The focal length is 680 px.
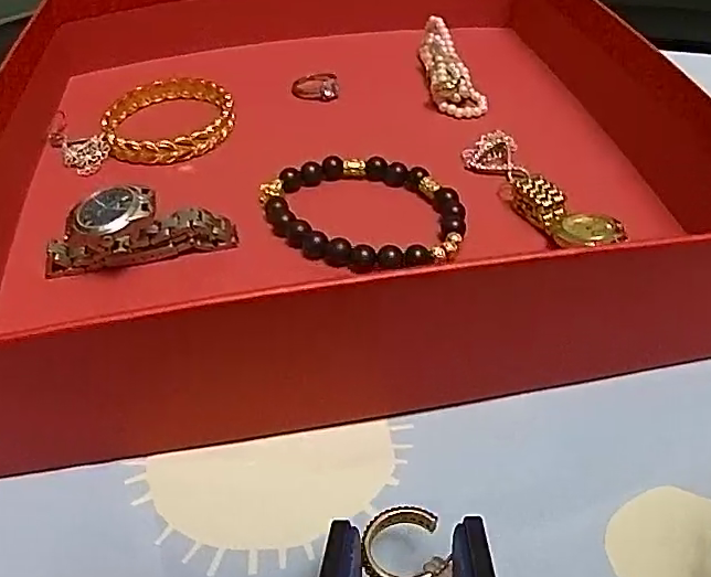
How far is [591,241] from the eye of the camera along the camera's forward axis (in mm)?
203

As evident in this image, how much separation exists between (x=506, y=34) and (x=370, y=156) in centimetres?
13.9

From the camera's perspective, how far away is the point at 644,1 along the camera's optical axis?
2.735 feet

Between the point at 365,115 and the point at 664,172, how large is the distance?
0.121 meters

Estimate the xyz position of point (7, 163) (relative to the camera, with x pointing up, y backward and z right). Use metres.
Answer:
(0.049, -0.228, -0.129)

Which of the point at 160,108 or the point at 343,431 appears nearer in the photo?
the point at 343,431

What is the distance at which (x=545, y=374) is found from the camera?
16.8 cm

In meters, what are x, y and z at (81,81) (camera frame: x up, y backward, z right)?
(0.106, -0.314, -0.138)

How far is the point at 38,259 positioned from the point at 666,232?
0.709 feet

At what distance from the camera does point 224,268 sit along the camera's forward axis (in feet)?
0.694

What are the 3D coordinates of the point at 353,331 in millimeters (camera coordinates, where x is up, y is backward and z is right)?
(-9, -143, 0)

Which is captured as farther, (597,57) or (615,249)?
(597,57)

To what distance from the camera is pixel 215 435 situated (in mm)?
160

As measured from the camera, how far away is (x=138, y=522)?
0.149 meters

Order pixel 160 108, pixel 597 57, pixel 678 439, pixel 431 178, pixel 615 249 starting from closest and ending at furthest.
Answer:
1. pixel 615 249
2. pixel 678 439
3. pixel 431 178
4. pixel 597 57
5. pixel 160 108

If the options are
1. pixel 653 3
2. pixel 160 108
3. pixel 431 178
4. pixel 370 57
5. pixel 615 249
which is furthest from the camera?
pixel 653 3

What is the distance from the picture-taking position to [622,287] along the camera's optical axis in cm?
14.9

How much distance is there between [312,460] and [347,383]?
0.86 inches

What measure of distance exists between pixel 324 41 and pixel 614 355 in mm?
232

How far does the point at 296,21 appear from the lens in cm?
32.7

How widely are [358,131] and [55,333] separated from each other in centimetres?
16.9

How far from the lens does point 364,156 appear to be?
0.842 ft

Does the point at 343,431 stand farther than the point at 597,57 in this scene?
No
